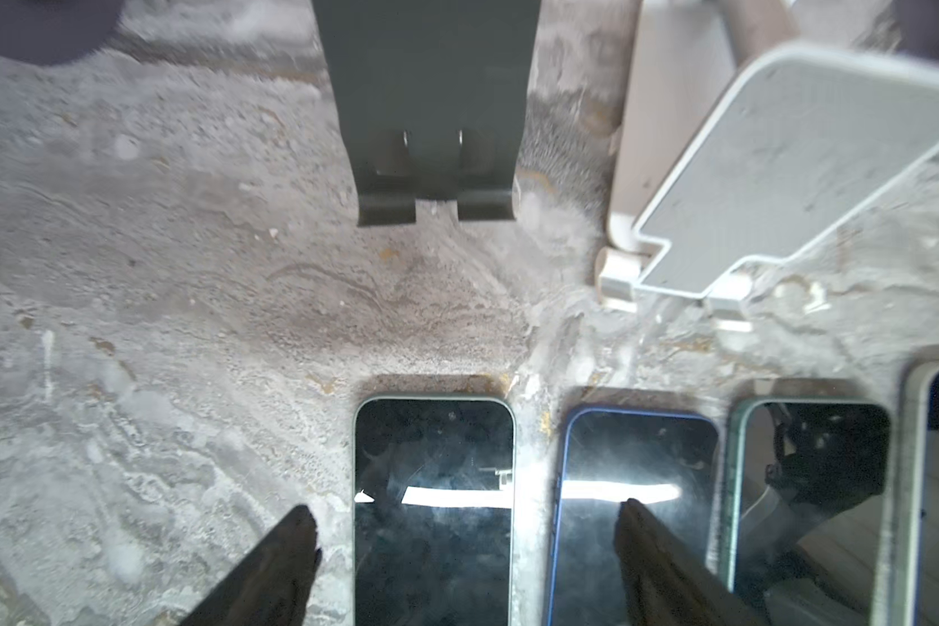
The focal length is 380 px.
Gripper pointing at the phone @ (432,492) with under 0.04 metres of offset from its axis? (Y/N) N
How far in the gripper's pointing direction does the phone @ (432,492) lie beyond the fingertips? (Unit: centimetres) 5.5 centimetres in the pointing direction.
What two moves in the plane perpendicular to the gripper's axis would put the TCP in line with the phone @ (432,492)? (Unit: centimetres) It's 1.3 centimetres left and 5.6 centimetres down in the gripper's frame.
